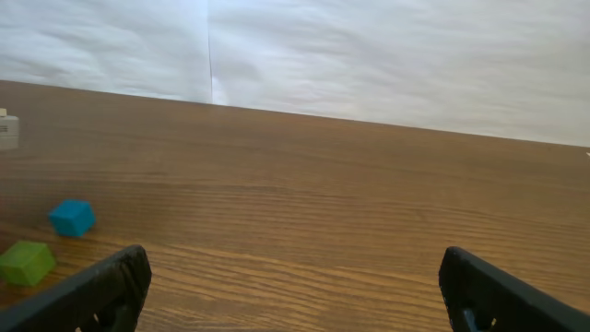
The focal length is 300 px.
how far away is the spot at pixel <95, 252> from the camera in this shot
30.1 cm or so.
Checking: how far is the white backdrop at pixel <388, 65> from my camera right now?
Approximately 56.7 cm.
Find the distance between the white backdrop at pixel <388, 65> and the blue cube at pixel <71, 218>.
Around 54.2 cm.
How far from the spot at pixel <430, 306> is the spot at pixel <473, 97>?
Estimated: 46.3 cm.
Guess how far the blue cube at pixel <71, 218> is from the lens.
30.5 cm from the camera.
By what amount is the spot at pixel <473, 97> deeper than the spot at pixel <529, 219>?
It's 18.1 cm farther away.
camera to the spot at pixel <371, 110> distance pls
62.0 cm or so.
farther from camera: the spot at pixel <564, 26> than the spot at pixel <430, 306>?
yep
